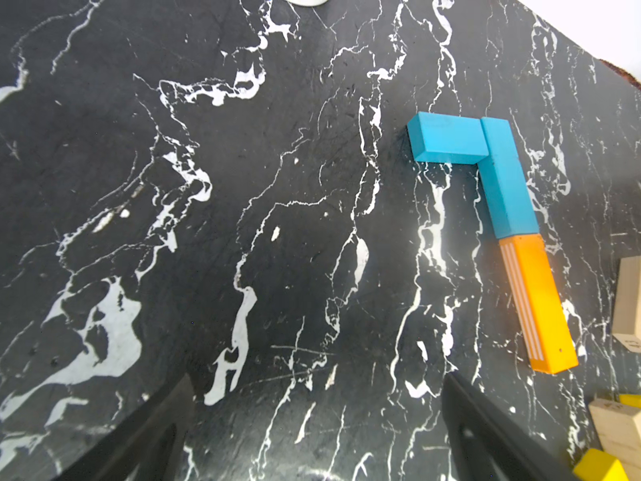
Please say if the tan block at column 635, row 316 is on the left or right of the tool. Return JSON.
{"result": "right"}
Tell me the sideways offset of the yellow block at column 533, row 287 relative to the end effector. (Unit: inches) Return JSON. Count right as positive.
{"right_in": 5.9}
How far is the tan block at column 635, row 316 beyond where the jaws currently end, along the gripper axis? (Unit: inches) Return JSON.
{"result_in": 4.0}
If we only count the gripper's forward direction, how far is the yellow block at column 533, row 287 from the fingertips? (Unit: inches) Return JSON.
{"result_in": 3.5}
